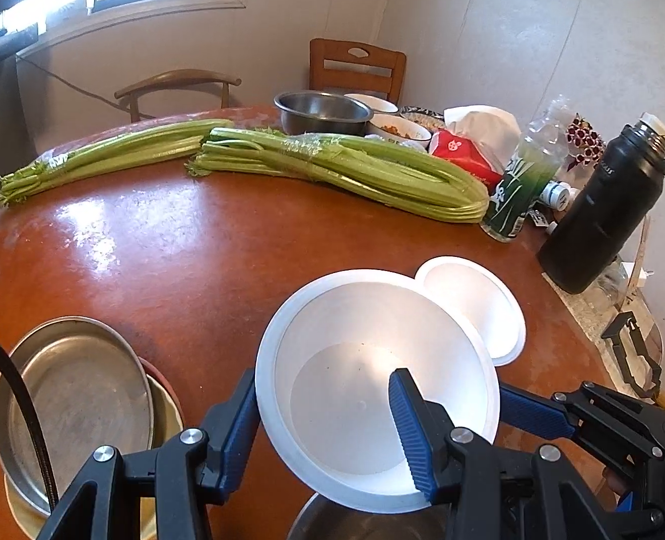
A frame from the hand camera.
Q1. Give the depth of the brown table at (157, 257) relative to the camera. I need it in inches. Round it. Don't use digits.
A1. eleven inches

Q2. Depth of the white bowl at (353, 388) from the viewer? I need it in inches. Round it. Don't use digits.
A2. six inches

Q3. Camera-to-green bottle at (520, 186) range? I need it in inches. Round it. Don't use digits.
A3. fourteen inches

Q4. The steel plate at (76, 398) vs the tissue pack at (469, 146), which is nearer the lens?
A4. the steel plate

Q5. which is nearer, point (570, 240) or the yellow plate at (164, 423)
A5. the yellow plate at (164, 423)

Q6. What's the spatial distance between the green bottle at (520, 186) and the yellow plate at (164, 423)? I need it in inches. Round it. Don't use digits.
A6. eighteen inches

